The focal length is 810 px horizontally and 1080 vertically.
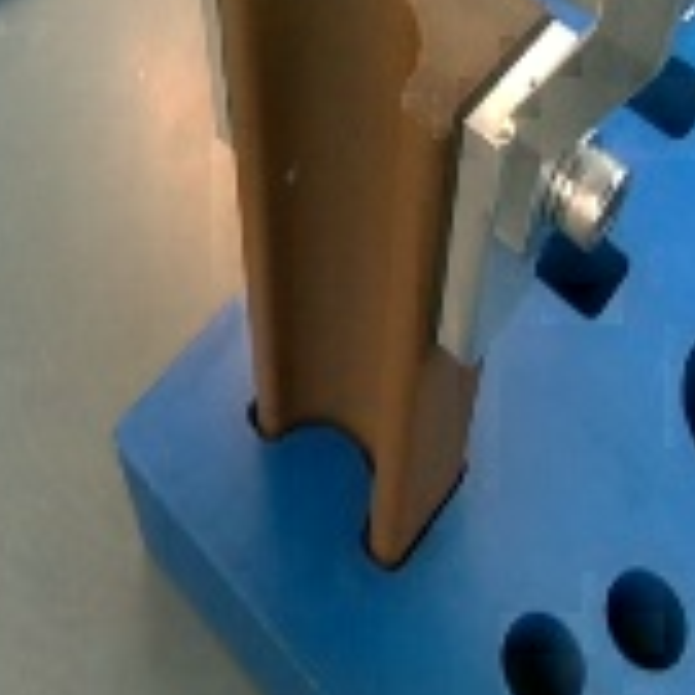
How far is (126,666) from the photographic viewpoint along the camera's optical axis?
0.737ft

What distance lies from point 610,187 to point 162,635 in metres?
0.17

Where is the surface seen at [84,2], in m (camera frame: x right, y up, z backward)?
(-0.116, 0.114, -0.351)

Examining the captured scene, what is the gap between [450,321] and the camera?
0.13 m

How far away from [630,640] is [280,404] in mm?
99

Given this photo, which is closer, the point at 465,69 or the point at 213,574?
the point at 465,69

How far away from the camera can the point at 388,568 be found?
188 millimetres

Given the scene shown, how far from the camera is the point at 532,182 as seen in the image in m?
0.11

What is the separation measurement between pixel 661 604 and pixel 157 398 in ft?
0.43

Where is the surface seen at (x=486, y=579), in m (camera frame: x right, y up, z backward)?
(0.032, -0.041, -0.188)

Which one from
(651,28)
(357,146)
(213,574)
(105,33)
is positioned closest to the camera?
(651,28)

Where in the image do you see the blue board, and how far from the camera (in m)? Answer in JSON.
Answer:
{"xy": [296, 584], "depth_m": 0.186}

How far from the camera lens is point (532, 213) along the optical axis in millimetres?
112

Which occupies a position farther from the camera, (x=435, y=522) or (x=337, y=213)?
(x=435, y=522)

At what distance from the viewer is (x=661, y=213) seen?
0.24m

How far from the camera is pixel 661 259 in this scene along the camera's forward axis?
232mm

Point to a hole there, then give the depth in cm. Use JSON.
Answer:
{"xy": [543, 666], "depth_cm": 19.5}

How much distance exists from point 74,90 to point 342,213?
215 millimetres

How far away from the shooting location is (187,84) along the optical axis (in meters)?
0.33
